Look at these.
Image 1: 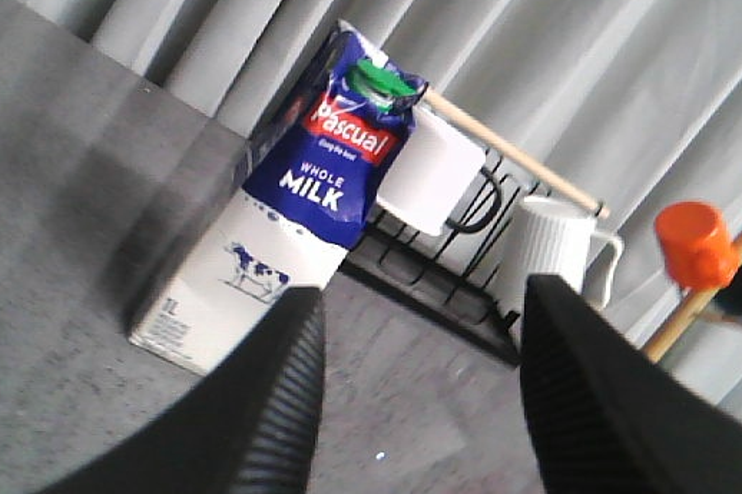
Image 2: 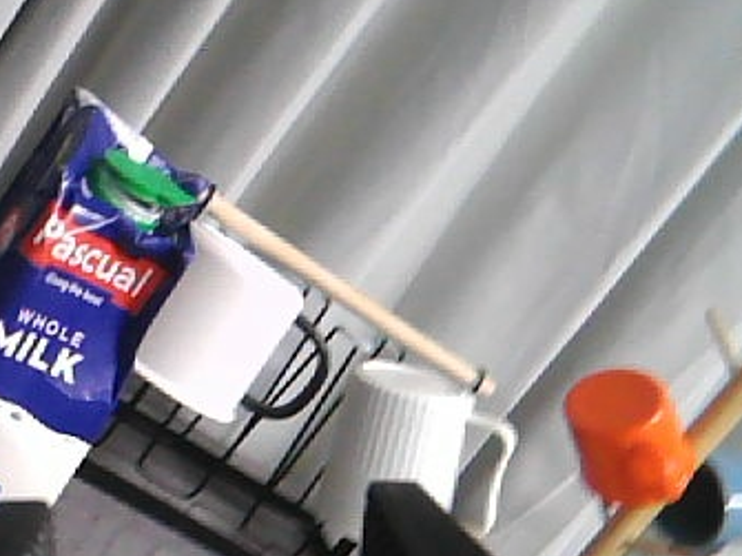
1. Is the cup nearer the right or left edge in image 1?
right
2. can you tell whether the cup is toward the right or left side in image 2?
right
